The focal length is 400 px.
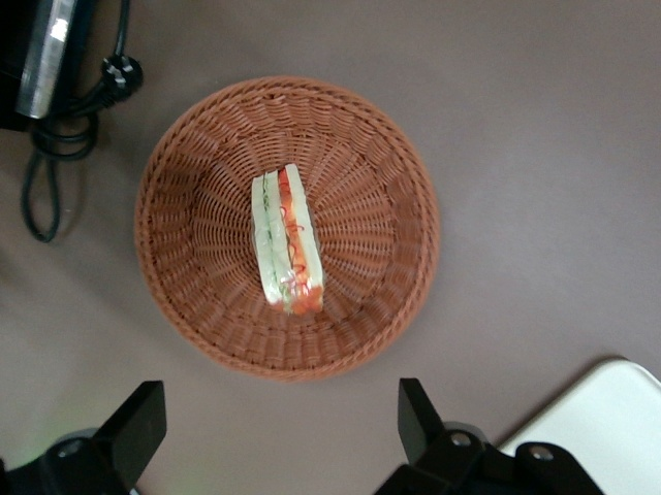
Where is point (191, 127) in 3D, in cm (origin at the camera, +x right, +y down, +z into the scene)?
(-12.9, -11.4, 36.3)

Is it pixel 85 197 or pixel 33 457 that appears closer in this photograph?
pixel 85 197

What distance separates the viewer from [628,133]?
38.4cm

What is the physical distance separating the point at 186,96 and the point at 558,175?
38.7 cm

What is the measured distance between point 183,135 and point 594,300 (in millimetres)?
443

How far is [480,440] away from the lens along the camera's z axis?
0.11 m

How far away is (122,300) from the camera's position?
18.39 inches

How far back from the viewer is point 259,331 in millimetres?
432

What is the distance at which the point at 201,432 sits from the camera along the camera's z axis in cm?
49.2

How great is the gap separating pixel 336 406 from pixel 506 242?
0.27 metres

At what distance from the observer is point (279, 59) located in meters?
0.40

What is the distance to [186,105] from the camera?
16.44 inches

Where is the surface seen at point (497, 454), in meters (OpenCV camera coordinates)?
(0.044, 0.054, 0.107)

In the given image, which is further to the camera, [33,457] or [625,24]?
[33,457]

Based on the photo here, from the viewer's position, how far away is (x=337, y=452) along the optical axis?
0.48m

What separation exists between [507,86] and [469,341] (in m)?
0.27

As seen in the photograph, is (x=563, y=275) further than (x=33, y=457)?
No

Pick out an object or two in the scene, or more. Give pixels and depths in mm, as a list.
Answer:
- sandwich (287, 242): 332 mm
- cream-beige tray (609, 407): 435 mm
- round reddish-brown wicker basket (170, 155): 372 mm
